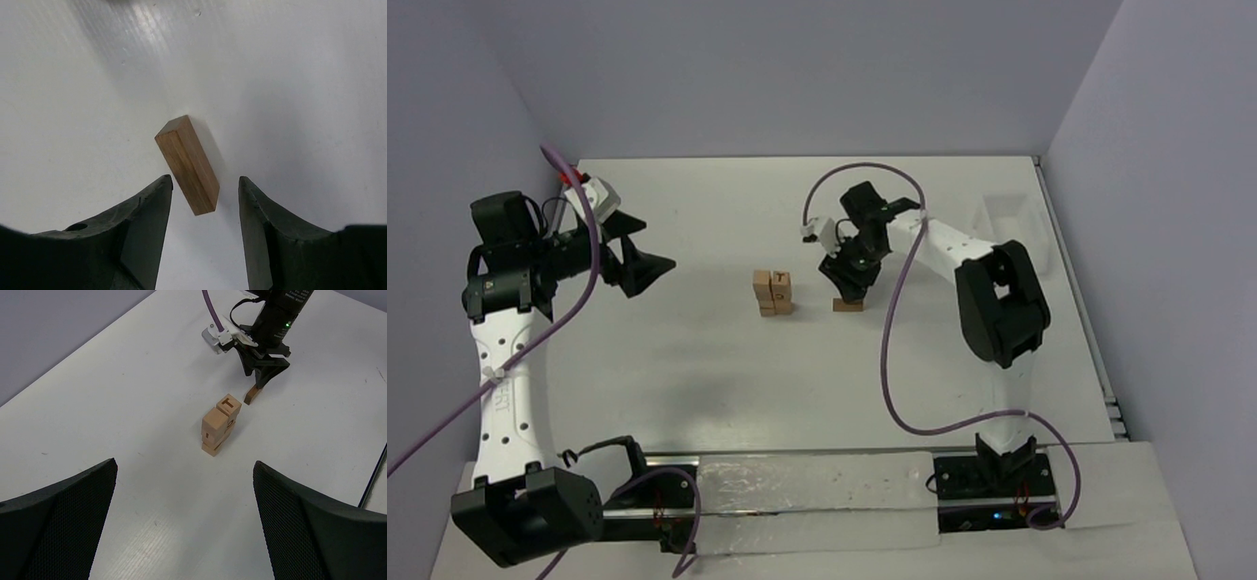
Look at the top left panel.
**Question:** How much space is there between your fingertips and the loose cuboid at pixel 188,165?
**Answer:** 13 mm

